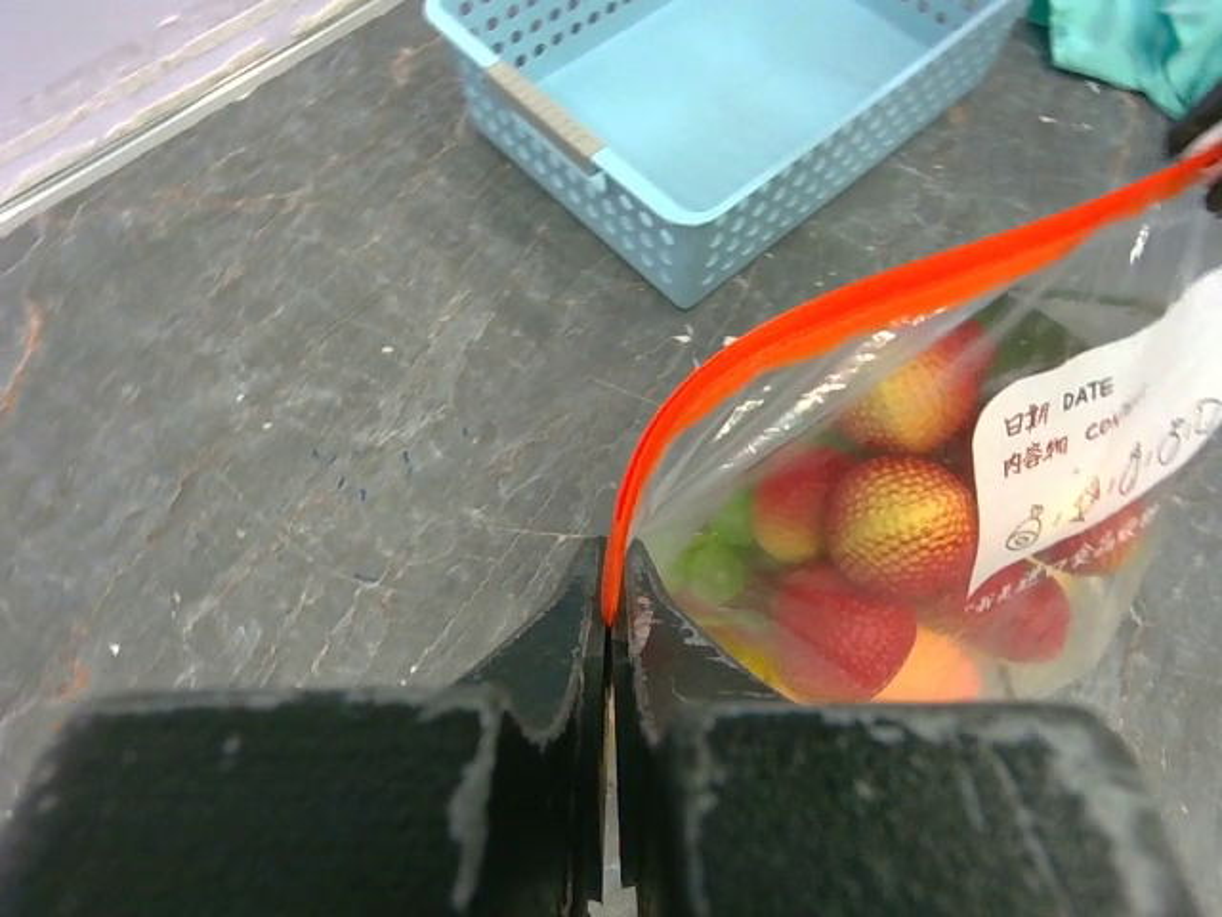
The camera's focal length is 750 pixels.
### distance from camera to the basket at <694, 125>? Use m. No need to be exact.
0.46 m.

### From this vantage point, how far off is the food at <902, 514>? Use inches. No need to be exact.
7 in.

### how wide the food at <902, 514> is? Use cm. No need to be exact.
4 cm.

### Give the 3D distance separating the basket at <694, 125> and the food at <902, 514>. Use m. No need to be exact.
0.36 m.

